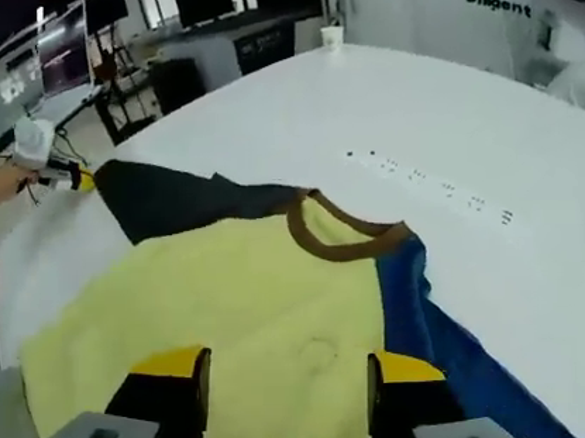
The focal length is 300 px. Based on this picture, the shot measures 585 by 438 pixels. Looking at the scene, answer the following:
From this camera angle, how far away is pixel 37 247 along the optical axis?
372mm

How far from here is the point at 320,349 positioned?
0.741ft

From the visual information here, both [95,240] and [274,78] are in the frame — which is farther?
[274,78]

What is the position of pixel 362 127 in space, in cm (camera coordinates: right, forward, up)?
(11.6, 46.4, 14.9)

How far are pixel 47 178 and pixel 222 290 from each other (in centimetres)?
37.6

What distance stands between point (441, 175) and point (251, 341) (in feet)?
1.013

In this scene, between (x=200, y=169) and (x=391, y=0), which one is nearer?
(x=200, y=169)

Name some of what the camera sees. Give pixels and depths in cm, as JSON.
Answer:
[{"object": "dark template", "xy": [171, 200], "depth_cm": 39.2}, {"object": "yellow garment", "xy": [234, 316], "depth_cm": 25.9}]

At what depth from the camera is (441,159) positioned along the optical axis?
383mm

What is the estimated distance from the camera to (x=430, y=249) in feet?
0.926

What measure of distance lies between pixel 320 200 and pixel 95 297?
0.293 m

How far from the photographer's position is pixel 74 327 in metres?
0.258

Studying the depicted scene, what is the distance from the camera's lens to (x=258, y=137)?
485mm

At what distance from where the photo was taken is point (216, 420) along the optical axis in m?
0.191

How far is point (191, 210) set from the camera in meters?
0.369

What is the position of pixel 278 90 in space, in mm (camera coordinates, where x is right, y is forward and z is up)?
(-29, 629, 288)

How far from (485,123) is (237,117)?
0.475m
